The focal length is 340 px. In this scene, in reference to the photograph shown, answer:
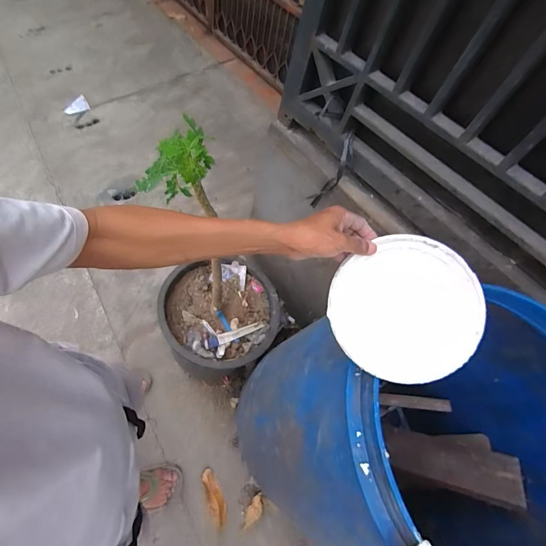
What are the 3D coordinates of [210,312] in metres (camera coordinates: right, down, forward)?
(-0.224, 0.126, 1.195)

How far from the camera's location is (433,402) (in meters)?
0.97

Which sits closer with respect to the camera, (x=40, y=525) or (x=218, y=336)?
(x=40, y=525)

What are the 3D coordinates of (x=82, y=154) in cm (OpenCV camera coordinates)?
(-108.6, -68.1, 173.7)

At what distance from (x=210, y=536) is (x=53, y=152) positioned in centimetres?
188.3

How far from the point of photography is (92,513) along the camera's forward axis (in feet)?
1.06

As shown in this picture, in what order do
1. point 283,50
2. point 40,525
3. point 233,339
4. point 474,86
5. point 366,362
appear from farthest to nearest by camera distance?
point 283,50 > point 233,339 > point 474,86 > point 366,362 > point 40,525

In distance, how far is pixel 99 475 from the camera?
1.101 ft

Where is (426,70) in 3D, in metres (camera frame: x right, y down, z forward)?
(0.287, -0.388, 0.629)

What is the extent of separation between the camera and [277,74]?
2189 millimetres

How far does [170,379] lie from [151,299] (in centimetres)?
35.3

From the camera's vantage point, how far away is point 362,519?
47.9 centimetres

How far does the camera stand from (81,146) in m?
1.73

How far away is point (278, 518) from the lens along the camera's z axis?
119.9 centimetres

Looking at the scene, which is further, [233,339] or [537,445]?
[233,339]

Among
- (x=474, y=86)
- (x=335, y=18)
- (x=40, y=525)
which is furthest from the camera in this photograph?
(x=335, y=18)

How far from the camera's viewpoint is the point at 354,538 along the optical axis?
508 millimetres

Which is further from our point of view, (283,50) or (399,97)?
(283,50)

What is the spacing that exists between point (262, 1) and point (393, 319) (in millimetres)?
2289

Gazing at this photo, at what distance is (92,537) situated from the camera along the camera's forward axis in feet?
1.04

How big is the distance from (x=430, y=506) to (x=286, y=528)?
1.899ft

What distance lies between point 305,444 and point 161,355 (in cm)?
92.4

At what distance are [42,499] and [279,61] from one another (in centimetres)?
245.0
